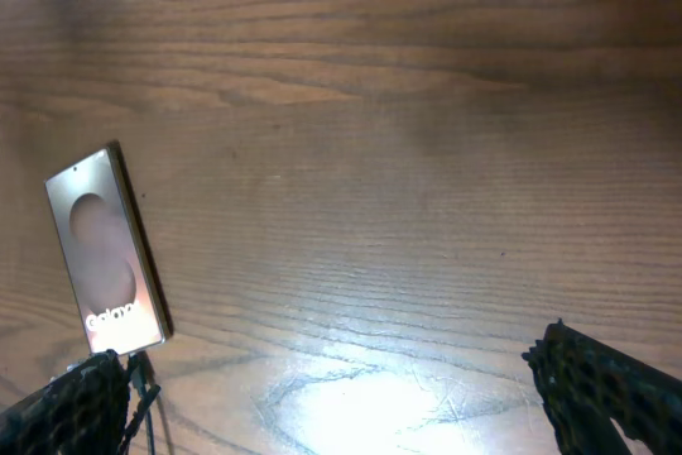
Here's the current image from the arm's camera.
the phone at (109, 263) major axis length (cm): 16
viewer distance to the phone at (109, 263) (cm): 32
